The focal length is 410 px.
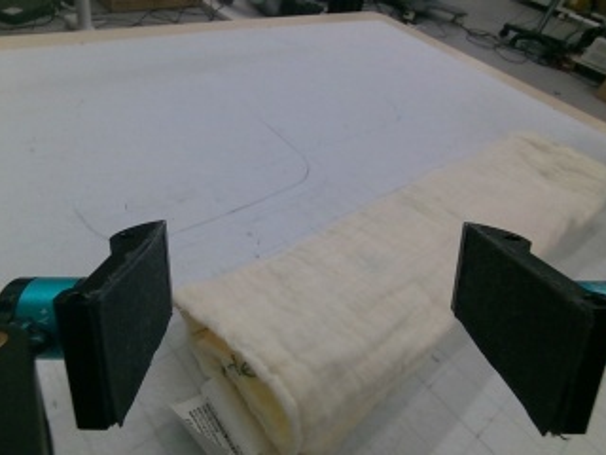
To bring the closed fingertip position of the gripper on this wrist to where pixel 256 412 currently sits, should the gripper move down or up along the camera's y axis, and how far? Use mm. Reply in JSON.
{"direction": "down", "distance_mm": 53}

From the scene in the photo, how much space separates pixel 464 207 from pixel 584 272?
0.291ft

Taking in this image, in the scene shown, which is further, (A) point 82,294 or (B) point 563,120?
(B) point 563,120

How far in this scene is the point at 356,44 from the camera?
47.2 cm

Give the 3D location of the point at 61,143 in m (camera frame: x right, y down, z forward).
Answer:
(-0.143, -0.050, 0.233)

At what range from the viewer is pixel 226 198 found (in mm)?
232

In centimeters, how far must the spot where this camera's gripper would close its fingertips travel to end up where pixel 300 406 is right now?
4.9

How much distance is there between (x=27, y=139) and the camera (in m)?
0.229

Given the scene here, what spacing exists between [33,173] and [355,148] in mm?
207

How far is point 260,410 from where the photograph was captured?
0.434 feet

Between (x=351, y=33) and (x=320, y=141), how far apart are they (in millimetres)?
266

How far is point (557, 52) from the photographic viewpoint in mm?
3018

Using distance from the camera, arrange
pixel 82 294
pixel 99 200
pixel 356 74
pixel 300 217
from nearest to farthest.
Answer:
pixel 82 294 → pixel 99 200 → pixel 300 217 → pixel 356 74

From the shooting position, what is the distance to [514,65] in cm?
281.7

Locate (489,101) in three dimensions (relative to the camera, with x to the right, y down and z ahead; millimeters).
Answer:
(188, -128, 429)

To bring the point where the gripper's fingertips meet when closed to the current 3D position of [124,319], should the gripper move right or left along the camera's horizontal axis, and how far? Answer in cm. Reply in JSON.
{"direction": "left", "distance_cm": 3.4}

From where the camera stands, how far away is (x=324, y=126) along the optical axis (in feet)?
1.042

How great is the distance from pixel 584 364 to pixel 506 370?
18 millimetres

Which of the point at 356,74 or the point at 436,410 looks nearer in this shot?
the point at 436,410

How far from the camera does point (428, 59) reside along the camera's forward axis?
0.488 metres

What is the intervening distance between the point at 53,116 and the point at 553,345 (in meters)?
0.284

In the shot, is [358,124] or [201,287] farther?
[358,124]

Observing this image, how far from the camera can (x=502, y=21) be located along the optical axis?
364.4cm

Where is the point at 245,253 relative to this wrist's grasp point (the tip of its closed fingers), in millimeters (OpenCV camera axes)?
(-31, 5, 92)

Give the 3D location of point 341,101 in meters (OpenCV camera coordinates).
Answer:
(0.033, -0.108, 0.355)

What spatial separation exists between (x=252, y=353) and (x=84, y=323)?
80mm

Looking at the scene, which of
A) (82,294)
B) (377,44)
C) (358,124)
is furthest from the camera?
(377,44)
